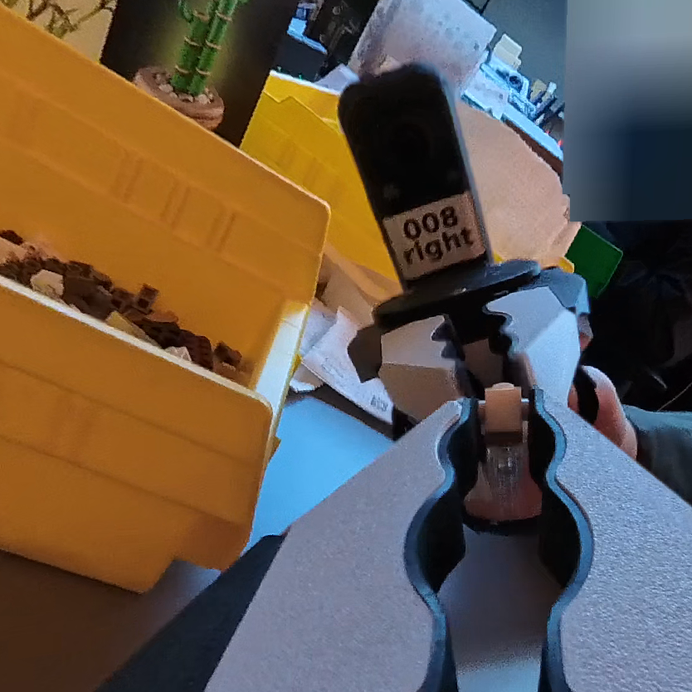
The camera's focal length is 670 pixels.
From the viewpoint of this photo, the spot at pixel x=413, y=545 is 0.090 m away.
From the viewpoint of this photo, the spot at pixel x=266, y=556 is 0.093 m away.
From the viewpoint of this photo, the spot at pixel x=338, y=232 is 0.578 m away.
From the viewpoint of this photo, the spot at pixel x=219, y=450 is 0.208 m away.
